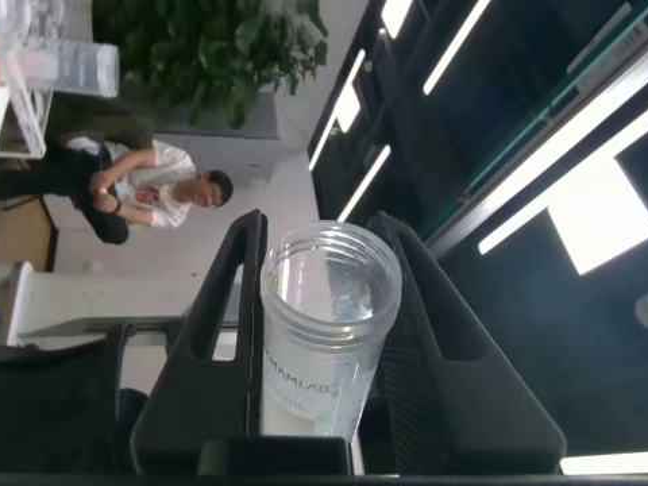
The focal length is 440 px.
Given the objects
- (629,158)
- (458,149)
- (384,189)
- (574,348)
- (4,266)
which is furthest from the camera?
(384,189)

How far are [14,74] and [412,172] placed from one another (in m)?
4.765

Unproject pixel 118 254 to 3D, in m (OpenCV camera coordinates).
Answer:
(-1.610, 0.089, 3.285)

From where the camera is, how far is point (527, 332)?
3.843 m

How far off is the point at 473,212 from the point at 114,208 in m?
2.757

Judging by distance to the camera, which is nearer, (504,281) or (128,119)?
(128,119)

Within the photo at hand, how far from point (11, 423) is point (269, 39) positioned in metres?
2.735

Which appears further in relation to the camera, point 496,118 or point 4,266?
point 496,118

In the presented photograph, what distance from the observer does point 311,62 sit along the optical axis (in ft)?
9.988

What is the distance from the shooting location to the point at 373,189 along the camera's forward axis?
5.428 metres

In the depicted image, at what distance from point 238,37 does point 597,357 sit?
10.852ft

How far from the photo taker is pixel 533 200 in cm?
339.4

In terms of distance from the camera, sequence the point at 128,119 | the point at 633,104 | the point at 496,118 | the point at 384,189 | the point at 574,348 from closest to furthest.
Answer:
1. the point at 128,119
2. the point at 633,104
3. the point at 574,348
4. the point at 496,118
5. the point at 384,189

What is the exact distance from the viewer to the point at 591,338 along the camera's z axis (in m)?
3.354

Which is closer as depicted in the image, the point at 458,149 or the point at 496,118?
the point at 496,118

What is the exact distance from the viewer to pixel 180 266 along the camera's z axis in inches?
131.87

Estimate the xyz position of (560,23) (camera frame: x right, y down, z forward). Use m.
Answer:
(1.688, -1.573, 3.297)

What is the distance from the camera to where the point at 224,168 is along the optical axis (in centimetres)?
353.4

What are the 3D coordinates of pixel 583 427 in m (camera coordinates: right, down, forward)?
(1.968, 1.405, 3.484)

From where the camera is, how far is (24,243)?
2539 mm

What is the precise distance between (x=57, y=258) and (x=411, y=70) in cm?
390.3

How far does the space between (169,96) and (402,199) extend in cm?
290.1

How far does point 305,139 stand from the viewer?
4508 millimetres
